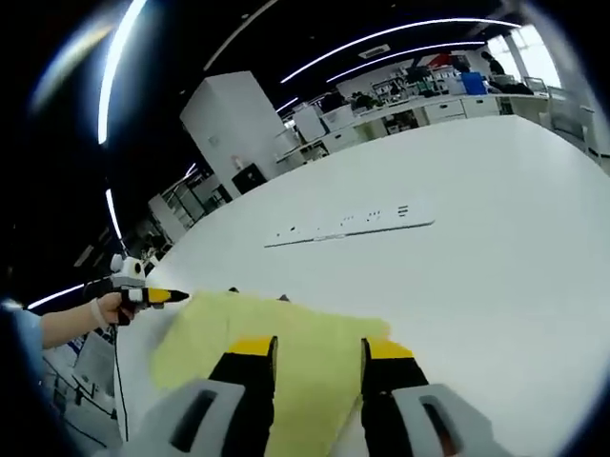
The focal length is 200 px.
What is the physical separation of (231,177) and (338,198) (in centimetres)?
289.4

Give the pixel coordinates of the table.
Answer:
[496,219]

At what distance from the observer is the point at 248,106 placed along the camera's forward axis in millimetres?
2375

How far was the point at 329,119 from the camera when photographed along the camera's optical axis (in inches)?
73.67

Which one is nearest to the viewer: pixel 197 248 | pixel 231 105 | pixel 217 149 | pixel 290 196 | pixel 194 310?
pixel 194 310

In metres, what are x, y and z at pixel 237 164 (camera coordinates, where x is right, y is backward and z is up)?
(-1.047, -2.433, 1.067)

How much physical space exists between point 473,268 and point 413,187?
19.0cm

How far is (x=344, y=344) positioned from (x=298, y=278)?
0.400 ft

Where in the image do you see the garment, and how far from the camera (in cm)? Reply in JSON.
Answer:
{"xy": [310, 357], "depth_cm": 15.3}

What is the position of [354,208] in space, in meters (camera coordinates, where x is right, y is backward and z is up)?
(0.065, -0.329, 0.058)

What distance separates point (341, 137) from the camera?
1888mm

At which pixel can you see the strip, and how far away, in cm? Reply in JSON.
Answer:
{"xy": [353, 221], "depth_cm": 29.8}

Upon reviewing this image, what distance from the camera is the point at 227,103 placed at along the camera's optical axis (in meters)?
2.104

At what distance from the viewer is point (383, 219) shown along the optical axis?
26.4 cm

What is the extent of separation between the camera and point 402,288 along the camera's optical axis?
0.552 ft

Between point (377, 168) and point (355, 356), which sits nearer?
point (355, 356)

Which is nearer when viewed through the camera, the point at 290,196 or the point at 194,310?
the point at 194,310

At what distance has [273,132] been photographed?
105.81 inches

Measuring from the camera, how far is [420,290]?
0.156 metres

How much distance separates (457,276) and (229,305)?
0.959 ft
